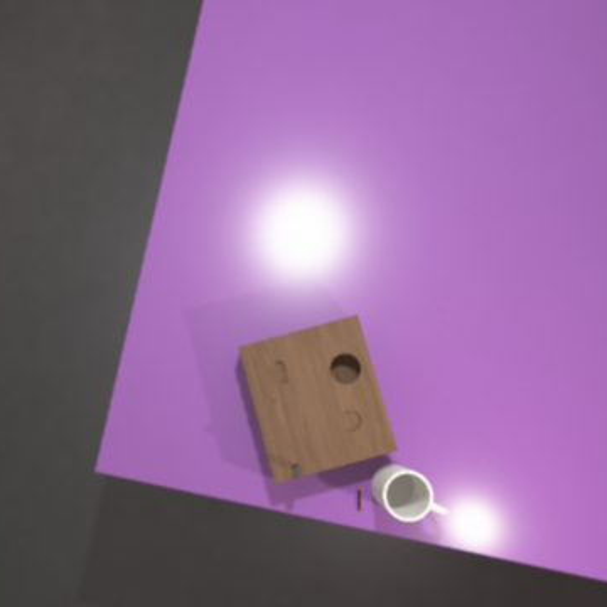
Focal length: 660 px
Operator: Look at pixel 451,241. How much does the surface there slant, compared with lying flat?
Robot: 0°.
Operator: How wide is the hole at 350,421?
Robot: 1.2 in.
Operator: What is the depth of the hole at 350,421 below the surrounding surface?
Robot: 0.2 in.
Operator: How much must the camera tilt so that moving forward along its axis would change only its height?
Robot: 10°.
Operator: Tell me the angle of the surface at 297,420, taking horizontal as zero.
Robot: 0°.
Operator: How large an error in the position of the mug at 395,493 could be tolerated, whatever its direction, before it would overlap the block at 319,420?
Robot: 1.0 in.
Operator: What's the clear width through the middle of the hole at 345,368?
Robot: 1.8 in.
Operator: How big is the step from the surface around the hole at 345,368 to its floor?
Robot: 1.5 in.
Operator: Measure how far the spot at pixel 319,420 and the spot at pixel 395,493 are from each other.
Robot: 6.8 in.
